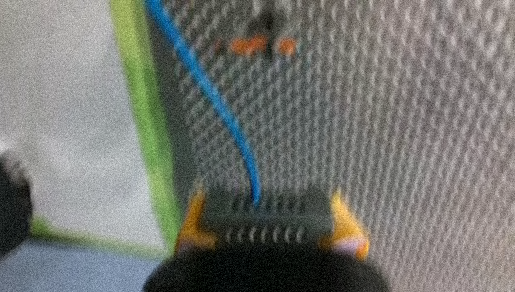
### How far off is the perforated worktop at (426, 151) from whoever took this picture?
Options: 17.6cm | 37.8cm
37.8cm

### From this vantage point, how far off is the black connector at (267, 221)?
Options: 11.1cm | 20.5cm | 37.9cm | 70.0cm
11.1cm

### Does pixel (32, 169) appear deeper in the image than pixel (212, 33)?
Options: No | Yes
Yes

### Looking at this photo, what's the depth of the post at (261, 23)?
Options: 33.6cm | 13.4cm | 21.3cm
33.6cm

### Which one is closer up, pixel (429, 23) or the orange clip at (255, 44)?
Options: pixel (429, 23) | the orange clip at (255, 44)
pixel (429, 23)

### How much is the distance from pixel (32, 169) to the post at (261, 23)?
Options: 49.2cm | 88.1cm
49.2cm

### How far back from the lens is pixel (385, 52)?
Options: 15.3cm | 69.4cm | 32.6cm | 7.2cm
32.6cm

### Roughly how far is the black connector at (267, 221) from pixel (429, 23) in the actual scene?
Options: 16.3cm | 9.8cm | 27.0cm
27.0cm

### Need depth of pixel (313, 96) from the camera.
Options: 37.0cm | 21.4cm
37.0cm

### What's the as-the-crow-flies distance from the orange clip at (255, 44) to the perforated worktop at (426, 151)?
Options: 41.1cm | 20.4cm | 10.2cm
20.4cm

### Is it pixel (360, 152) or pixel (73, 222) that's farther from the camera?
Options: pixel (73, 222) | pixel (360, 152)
pixel (73, 222)

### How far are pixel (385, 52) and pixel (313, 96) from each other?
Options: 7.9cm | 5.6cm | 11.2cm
7.9cm

